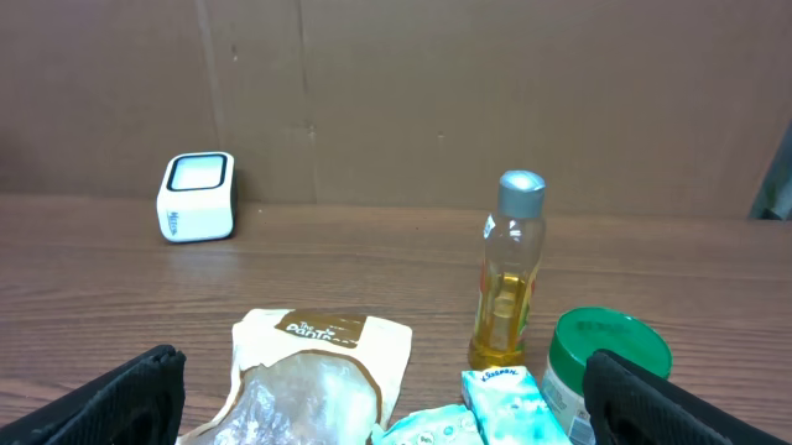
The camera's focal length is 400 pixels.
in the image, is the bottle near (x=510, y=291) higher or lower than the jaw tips The bottle near (x=510, y=291) is higher in the image.
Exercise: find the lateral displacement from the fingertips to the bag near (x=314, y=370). Just about 5.6 centimetres left.
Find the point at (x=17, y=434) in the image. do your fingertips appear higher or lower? The fingertips are higher in the image.
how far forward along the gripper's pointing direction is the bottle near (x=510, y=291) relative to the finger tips 17.1 centimetres in the pointing direction.
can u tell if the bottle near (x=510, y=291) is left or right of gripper I'd say right.
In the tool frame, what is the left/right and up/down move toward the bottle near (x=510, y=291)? Move the gripper 8.4 centimetres right and 9.5 centimetres down.
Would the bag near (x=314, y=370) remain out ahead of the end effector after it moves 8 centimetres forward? Yep
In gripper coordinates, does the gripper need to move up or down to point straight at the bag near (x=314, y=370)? For pointing at the bag near (x=314, y=370), the required vertical shift in the tool frame is down.
